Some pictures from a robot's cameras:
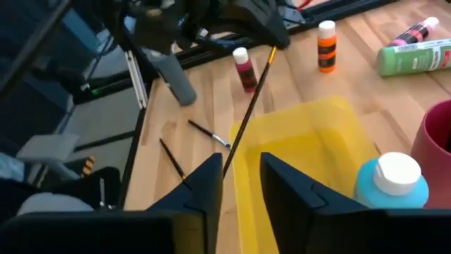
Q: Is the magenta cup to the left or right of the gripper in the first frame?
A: right
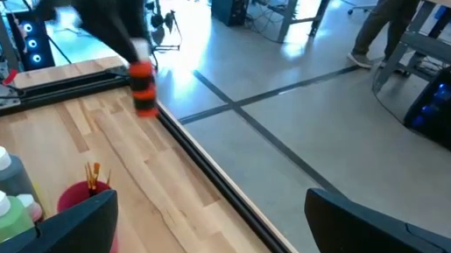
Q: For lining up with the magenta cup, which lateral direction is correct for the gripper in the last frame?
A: left
